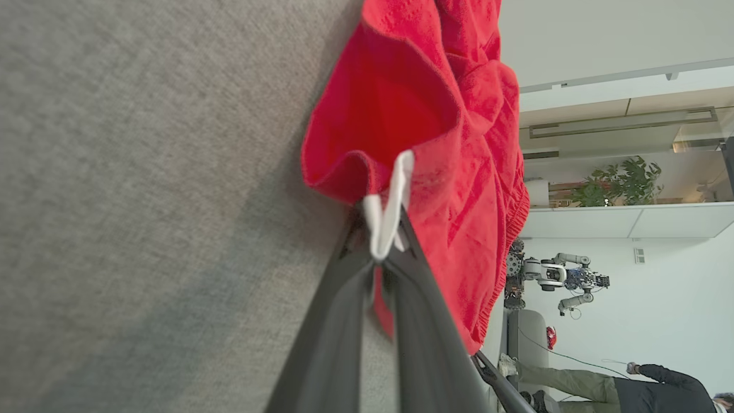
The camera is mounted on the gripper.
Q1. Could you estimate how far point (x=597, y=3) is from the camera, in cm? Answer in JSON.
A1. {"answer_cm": 63.2}

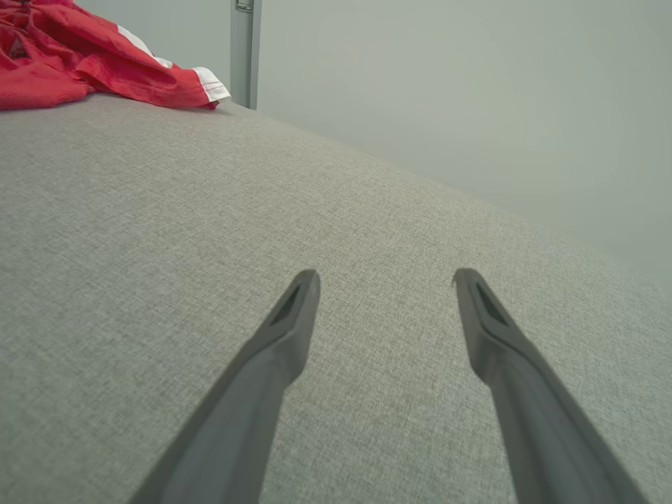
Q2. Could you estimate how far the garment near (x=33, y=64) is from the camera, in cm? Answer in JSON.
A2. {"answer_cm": 30.0}

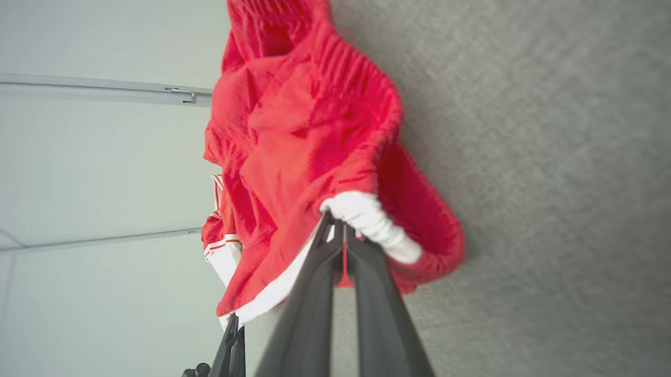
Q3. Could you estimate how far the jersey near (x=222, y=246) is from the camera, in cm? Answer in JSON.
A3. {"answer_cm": 40.8}

